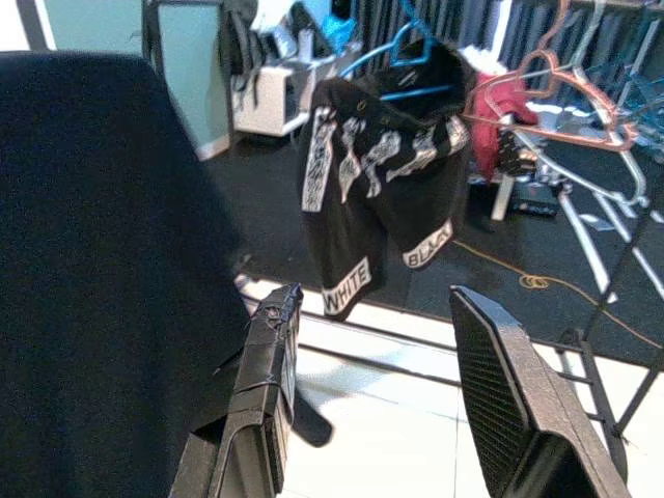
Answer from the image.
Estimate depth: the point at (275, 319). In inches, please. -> It's roughly 3.6 inches from the lens.
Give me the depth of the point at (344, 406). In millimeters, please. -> Around 991 millimeters.
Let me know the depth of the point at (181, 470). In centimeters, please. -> Around 6.8 centimeters.
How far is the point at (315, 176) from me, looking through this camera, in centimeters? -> About 62.0 centimeters.
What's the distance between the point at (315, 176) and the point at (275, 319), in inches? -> approx 21.4 inches
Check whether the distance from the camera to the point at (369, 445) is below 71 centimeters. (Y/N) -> N.
